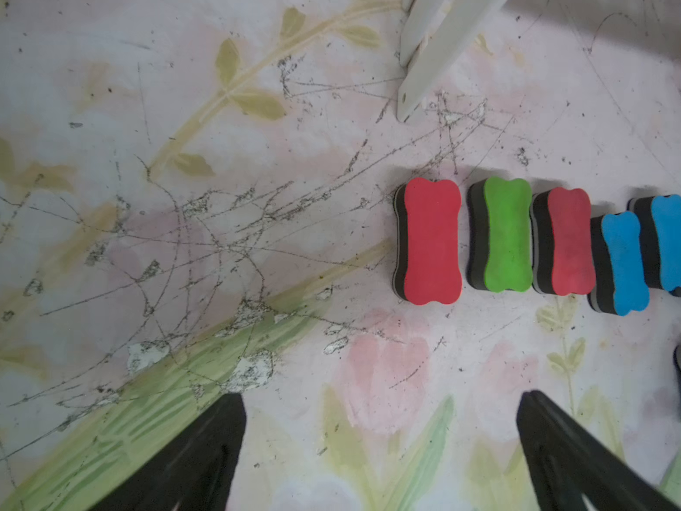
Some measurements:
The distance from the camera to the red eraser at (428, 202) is 7.0 inches.
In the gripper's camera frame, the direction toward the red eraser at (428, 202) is up.
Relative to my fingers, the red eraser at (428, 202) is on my right.
